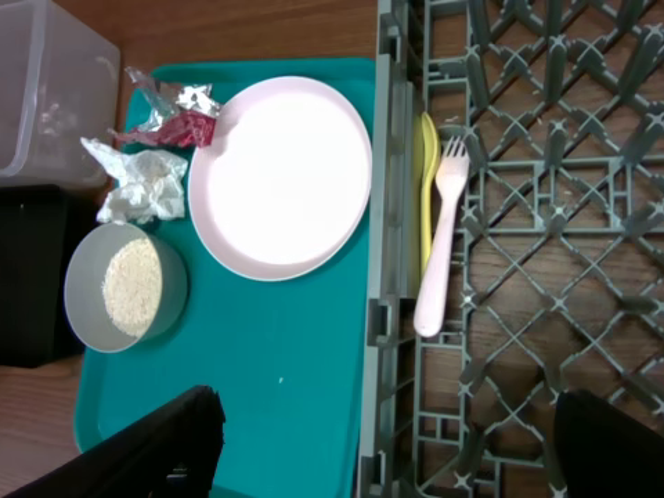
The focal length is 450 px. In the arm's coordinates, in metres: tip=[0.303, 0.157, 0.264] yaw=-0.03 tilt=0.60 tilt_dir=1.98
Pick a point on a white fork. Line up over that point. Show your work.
White fork: at (454, 158)
Spot straight below the gripper: (483, 327)
Gap right in the picture ~ -0.018 m
Gap up in the picture ~ 0.127 m
Picture right, in the arm's axes = (cos(yaw), sin(yaw)) = (cos(-0.03), sin(-0.03)) = (1.000, -0.030)
Picture up, in the arm's axes = (-sin(yaw), cos(yaw)) = (0.030, 1.000)
Move = gap right * picture right + gap up * picture up = -0.018 * (1.000, -0.030) + 0.127 * (0.030, 1.000) = (-0.014, 0.128) m
Goal = tip + move = (0.303, 0.157) + (-0.014, 0.128) = (0.289, 0.285) m
Length of the move = sqrt((-0.014)**2 + 0.128**2) = 0.129 m
Lined up before the move (within 0.02 m)? 0.129 >= 0.02, so no
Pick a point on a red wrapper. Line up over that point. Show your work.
Red wrapper: at (187, 129)
Spot straight below the gripper: (483, 327)
Gap right in the picture ~ -0.266 m
Gap up in the picture ~ 0.175 m
Picture right, in the arm's axes = (cos(yaw), sin(yaw)) = (cos(-0.03), sin(-0.03)) = (1.000, -0.030)
Picture up, in the arm's axes = (-sin(yaw), cos(yaw)) = (0.030, 1.000)
Move = gap right * picture right + gap up * picture up = -0.266 * (1.000, -0.030) + 0.175 * (0.030, 1.000) = (-0.261, 0.183) m
Goal = tip + move = (0.303, 0.157) + (-0.261, 0.183) = (0.042, 0.340) m
Length of the move = sqrt((-0.261)**2 + 0.183**2) = 0.319 m
Lined up before the move (within 0.02 m)? 0.319 >= 0.02, so no
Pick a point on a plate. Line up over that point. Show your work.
Plate: at (278, 174)
Spot straight below the gripper: (483, 327)
Gap right in the picture ~ -0.186 m
Gap up in the picture ~ 0.133 m
Picture right, in the arm's axes = (cos(yaw), sin(yaw)) = (cos(-0.03), sin(-0.03)) = (1.000, -0.030)
Picture up, in the arm's axes = (-sin(yaw), cos(yaw)) = (0.030, 1.000)
Move = gap right * picture right + gap up * picture up = -0.186 * (1.000, -0.030) + 0.133 * (0.030, 1.000) = (-0.182, 0.139) m
Goal = tip + move = (0.303, 0.157) + (-0.182, 0.139) = (0.121, 0.296) m
Length of the move = sqrt((-0.182)**2 + 0.139**2) = 0.229 m
Lined up before the move (within 0.02 m)? 0.229 >= 0.02, so no
